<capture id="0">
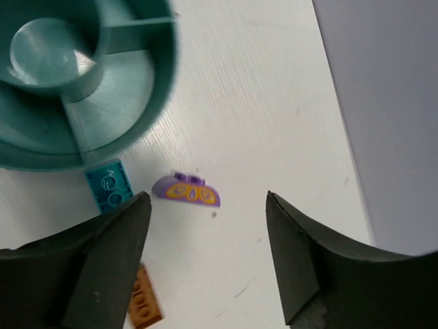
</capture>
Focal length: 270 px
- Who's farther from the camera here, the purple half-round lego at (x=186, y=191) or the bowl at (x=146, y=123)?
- Looks like the purple half-round lego.
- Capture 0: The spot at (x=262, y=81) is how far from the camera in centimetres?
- Roughly 30.4 centimeters.
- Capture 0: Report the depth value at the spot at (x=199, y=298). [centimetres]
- That's 31.2 centimeters.
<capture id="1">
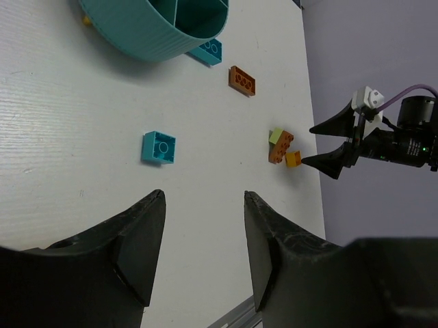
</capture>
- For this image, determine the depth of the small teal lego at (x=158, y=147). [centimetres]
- Estimated at 30.6 centimeters.
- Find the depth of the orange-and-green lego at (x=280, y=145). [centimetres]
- Maybe 52.8 centimeters.
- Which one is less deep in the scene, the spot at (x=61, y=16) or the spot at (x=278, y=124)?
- That's the spot at (x=61, y=16).
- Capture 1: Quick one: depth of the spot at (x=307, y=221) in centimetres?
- The camera is 65.7 centimeters from the spot at (x=307, y=221).
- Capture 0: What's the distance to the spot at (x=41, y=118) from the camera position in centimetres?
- 19.5 centimeters or so.
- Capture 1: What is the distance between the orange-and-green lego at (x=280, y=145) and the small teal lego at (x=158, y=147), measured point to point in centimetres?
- ~29.6 centimeters
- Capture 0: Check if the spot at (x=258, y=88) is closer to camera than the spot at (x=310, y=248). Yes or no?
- No.
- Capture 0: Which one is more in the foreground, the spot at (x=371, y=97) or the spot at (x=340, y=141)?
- The spot at (x=371, y=97), by the look of it.
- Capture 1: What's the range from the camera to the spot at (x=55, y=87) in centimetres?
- Somewhere near 24.8 centimeters.
